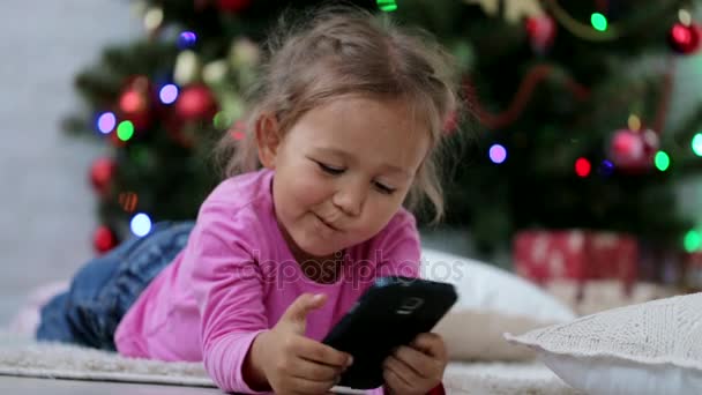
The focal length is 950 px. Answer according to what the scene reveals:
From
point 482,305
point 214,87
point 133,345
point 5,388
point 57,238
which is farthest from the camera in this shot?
point 57,238

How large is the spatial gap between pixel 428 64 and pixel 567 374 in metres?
0.35

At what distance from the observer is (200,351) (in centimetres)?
111

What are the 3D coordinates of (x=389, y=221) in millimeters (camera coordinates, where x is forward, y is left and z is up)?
(1021, -41, -25)

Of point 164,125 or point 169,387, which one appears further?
point 164,125

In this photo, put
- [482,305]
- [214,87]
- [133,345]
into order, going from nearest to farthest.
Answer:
[133,345] → [482,305] → [214,87]

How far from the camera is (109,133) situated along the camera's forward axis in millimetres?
2559

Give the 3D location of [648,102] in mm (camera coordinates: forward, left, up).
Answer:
(2529, -788, 253)

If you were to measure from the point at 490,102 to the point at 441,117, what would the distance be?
1461 mm

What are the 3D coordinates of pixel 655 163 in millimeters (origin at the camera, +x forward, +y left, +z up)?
(2426, -774, 87)

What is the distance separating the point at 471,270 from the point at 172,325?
0.59 m

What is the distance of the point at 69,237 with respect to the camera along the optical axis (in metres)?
2.72

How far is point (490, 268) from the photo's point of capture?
1588 millimetres

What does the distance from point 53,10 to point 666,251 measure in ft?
6.06

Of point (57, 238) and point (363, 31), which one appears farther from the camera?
point (57, 238)

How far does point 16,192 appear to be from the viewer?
106 inches

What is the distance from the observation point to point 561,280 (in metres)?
2.34

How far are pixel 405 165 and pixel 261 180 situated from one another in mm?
185

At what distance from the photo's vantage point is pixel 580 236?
234cm

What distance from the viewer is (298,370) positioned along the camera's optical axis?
0.76 m

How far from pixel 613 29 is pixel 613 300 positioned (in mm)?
705

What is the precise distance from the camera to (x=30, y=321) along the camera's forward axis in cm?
178

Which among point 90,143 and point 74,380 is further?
point 90,143
